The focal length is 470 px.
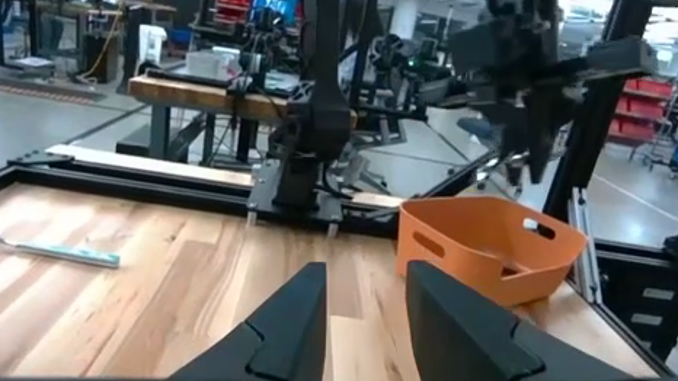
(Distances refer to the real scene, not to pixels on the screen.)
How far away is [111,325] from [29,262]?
0.430ft

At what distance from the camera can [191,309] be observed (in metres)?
0.414

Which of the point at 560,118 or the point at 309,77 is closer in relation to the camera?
the point at 560,118

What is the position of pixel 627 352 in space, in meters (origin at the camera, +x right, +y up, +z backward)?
(0.290, -0.163, -0.472)

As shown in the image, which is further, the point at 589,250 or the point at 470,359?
the point at 589,250

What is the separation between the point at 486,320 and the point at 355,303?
16.10 inches

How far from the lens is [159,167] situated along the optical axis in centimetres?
71.6

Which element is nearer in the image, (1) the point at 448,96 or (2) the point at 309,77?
(1) the point at 448,96

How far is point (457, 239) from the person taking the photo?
1.962 feet

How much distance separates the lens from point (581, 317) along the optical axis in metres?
0.528

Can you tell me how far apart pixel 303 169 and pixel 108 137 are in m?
3.519

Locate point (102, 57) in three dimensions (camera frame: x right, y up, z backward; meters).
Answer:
(-2.615, 1.471, -5.159)

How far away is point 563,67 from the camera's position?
36.2cm

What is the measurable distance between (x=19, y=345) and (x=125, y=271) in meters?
0.125

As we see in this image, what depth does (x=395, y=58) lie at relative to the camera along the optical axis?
6.325 ft

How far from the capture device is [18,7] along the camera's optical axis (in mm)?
5130

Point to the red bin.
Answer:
(488, 245)

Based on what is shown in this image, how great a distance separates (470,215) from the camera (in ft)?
1.985
